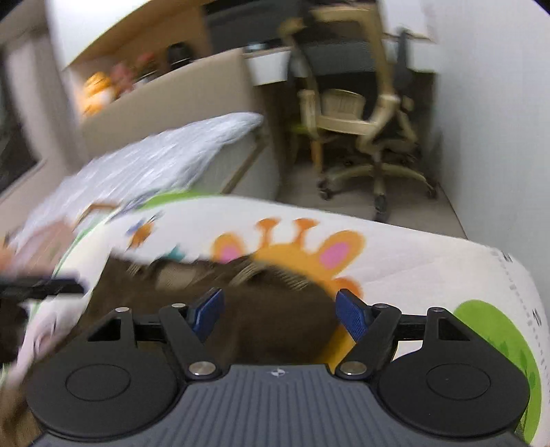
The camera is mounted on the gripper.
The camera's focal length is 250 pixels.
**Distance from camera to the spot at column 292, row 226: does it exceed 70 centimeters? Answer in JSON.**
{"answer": false}

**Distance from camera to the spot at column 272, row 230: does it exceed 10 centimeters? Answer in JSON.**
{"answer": true}

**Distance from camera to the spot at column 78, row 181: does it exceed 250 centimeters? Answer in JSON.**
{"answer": false}

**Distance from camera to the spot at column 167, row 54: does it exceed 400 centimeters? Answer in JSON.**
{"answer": false}

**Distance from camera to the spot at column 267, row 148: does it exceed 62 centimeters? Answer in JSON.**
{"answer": true}

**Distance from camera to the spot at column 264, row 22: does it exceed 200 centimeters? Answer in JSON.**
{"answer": false}

